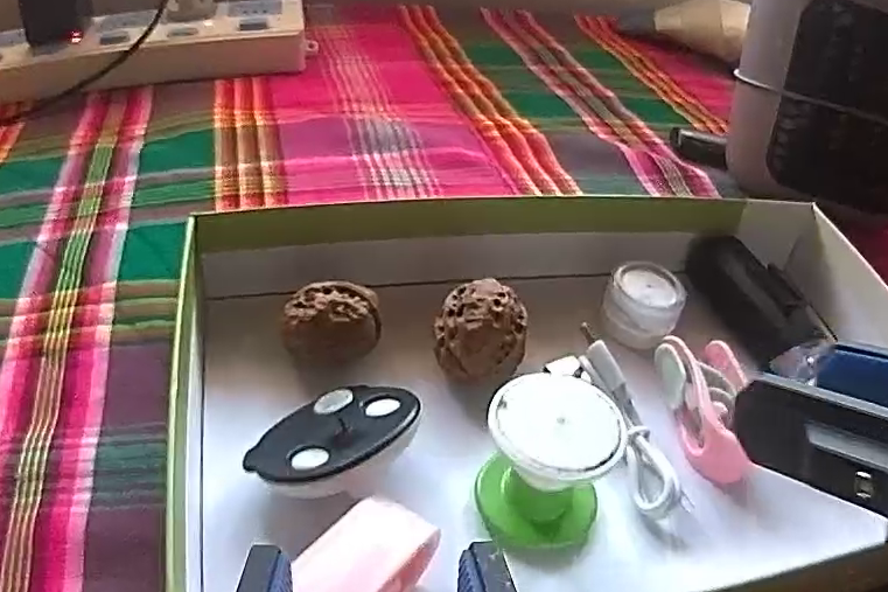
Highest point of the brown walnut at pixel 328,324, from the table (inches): 1.0
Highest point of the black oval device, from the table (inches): 1.0
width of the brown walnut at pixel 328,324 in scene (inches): 1.1
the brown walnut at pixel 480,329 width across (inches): 1.1
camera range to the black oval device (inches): 7.1
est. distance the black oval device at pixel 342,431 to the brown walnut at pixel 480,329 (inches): 1.9
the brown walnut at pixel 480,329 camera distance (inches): 7.8
